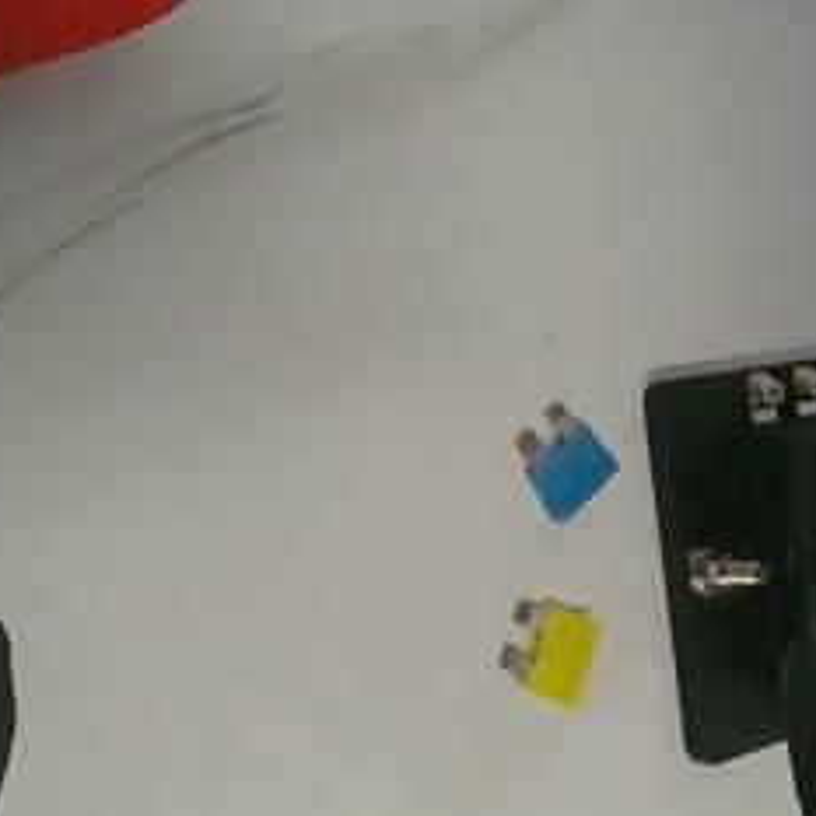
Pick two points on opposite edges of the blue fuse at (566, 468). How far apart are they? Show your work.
Actual size ≈ 1.9 cm
Edge pixels: (529, 431), (593, 495)
Size in pixels = sqrt((593 - 529)^2 + (495 - 431)^2) = 91 px
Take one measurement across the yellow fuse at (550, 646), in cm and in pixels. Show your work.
Actual size ≈ 1.9 cm
Edge pixels: (536, 695), (564, 604)
Size in pixels = sqrt((564 - 536)^2 + (695 - 604)^2) = 95 px
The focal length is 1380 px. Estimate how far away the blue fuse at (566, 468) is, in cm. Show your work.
Depth = focal length * actual size / size in pixels = 1380 * 1.9 / 91 = 28.8 cm
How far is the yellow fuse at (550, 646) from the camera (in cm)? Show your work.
Depth = focal length * actual size / size in pixels = 1380 * 1.9 / 95 = 27.6 cm
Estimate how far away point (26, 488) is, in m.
0.22
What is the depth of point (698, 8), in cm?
30.9
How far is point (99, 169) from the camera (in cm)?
23.2
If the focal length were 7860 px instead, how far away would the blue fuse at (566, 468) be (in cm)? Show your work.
Depth = focal length * actual size / size in pixels = 7860 * 1.9 / 91 = 164.1 cm
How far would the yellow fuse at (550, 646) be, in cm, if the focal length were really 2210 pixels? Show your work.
Depth = focal length * actual size / size in pixels = 2210 * 1.9 / 95 = 44.2 cm
